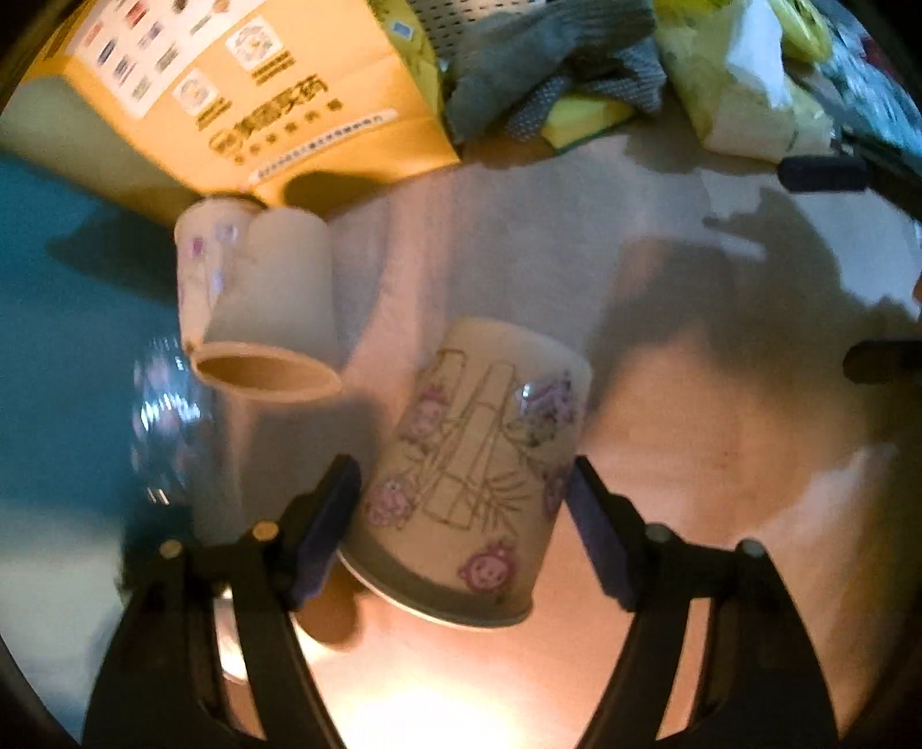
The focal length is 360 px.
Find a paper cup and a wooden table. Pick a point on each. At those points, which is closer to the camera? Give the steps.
Paper cup: pixel (472, 473), depth ≈ 8.7 cm
Wooden table: pixel (720, 438), depth ≈ 11.7 cm
Depths: 8.7 < 11.7
Closer to the camera: paper cup
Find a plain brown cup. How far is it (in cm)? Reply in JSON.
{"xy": [276, 323], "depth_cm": 12.6}
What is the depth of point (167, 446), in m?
0.16
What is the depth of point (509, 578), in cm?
8.1
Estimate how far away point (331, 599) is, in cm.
13.1
